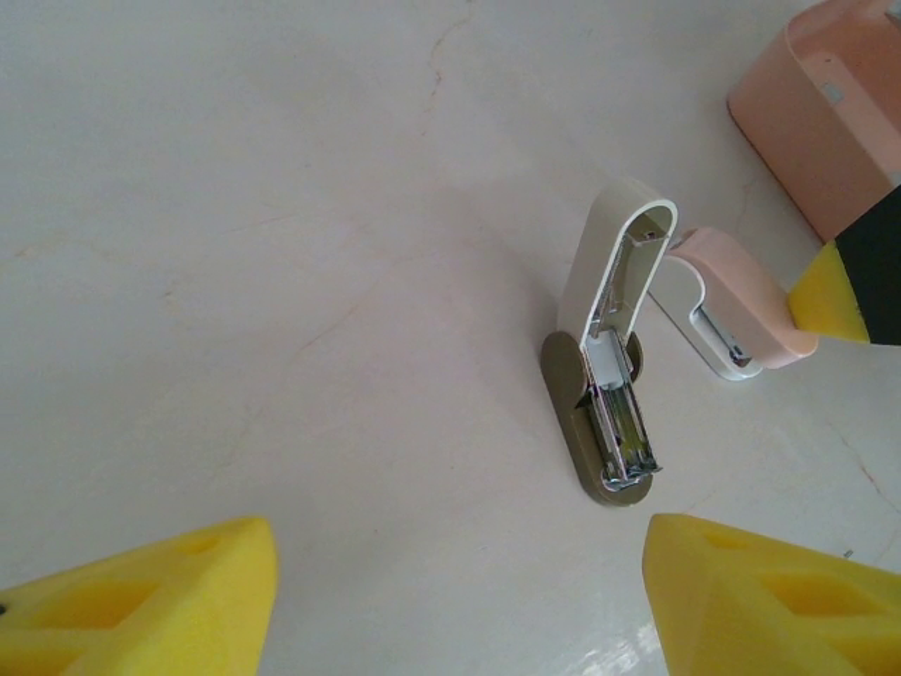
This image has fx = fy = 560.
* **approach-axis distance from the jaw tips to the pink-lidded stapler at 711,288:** 135 millimetres
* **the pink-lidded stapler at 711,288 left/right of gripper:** right
